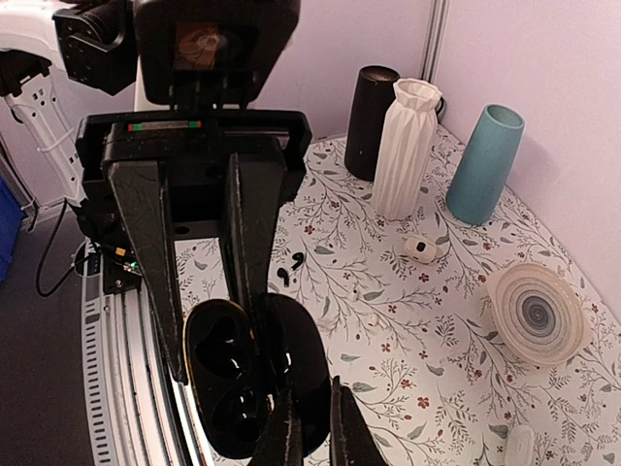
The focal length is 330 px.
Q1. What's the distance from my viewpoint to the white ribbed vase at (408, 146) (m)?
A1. It's about 0.459 meters away.

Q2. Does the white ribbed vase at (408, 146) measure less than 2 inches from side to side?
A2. nope

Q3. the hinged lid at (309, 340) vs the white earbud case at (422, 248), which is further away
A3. The white earbud case.

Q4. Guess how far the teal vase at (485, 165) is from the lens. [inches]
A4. Roughly 18.8 inches from the viewpoint.

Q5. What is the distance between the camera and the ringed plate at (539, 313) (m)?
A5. Maybe 0.440 meters.

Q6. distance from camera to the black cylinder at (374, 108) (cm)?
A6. Around 52.2 centimeters.

